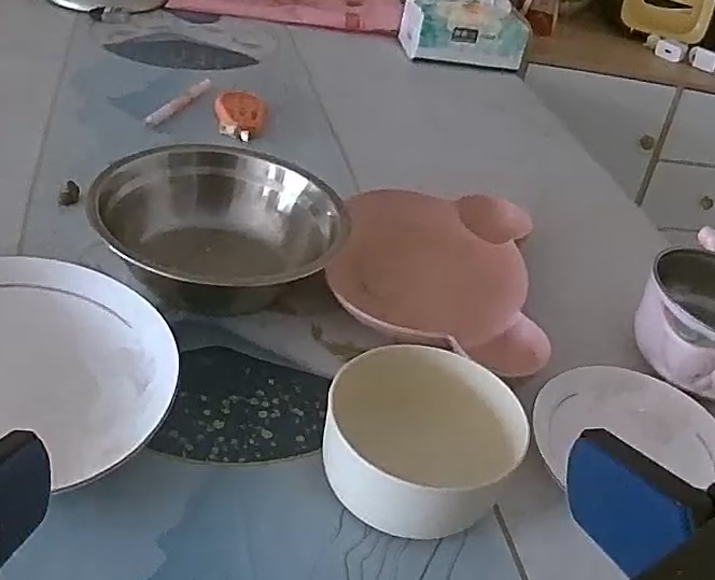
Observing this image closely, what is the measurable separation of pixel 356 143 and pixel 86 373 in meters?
0.436

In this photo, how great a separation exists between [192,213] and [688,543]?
56.7 centimetres

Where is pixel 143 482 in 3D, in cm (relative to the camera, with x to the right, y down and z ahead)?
(-11.7, 10.8, 42.8)

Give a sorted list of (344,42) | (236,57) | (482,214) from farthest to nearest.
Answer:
(344,42) > (236,57) > (482,214)

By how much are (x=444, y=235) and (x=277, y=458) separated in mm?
284

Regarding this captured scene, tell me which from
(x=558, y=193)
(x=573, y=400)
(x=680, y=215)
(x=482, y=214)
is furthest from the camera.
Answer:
(x=680, y=215)

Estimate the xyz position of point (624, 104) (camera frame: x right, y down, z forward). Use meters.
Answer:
(0.422, -0.286, 1.200)

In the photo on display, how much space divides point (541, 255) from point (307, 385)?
28.9 cm

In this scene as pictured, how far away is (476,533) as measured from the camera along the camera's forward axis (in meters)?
0.445

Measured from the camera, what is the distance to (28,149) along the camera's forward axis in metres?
0.687

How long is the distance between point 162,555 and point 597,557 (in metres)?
0.247

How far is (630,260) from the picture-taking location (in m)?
0.734

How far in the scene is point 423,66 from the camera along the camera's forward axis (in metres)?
1.056

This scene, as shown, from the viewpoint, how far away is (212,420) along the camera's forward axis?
477 mm

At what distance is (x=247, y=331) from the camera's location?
0.551 m

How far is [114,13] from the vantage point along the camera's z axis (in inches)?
39.13

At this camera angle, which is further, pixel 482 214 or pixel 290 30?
pixel 290 30

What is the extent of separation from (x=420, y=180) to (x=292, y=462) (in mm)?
394

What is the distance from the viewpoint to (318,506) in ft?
1.444

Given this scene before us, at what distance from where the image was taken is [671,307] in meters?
0.543

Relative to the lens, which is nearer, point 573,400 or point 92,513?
point 92,513

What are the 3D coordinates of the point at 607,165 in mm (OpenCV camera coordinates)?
(411, -200, 1266)

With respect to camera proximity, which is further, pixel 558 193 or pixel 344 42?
pixel 344 42
